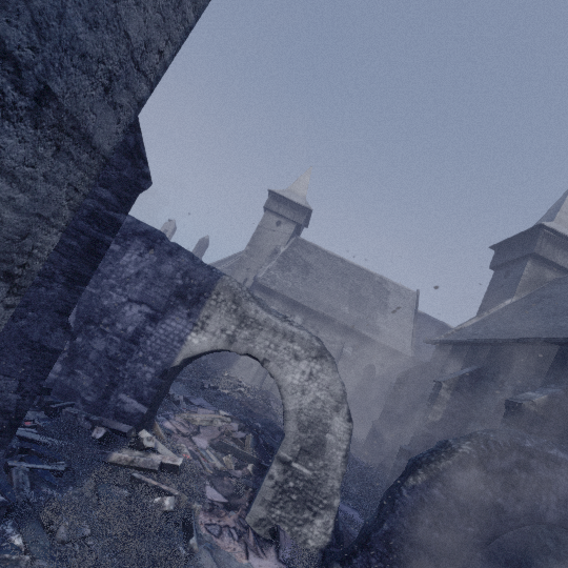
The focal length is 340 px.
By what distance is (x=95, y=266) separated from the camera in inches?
216

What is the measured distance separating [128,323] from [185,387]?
7749 millimetres

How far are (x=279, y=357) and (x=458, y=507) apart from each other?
4073 millimetres

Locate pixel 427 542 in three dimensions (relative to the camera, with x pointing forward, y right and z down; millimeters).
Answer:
(5413, 2339, 4199)

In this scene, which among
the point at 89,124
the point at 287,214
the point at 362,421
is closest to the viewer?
the point at 89,124

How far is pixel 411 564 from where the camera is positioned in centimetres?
538

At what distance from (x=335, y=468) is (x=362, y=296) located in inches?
889

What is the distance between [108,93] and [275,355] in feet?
19.4

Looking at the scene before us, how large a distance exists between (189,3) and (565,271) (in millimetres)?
22017

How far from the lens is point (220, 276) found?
8.08 metres

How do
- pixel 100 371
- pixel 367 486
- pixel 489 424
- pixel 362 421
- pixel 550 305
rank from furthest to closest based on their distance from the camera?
pixel 362 421 > pixel 550 305 > pixel 367 486 > pixel 489 424 > pixel 100 371

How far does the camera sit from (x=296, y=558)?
616 centimetres

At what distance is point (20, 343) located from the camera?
5024 mm

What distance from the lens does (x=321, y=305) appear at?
26328 millimetres

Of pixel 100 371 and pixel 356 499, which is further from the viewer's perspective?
pixel 356 499

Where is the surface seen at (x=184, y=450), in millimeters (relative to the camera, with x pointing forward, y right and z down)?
(8534, -2492, 4204)

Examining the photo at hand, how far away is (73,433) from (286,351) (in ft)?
14.4

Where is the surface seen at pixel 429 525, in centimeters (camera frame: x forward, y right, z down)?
(547, 240, 397)

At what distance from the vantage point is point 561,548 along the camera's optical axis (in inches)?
280

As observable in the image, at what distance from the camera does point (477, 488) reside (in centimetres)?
551

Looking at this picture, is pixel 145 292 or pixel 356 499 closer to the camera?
pixel 145 292

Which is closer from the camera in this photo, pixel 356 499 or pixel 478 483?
pixel 478 483

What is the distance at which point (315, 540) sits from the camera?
645cm
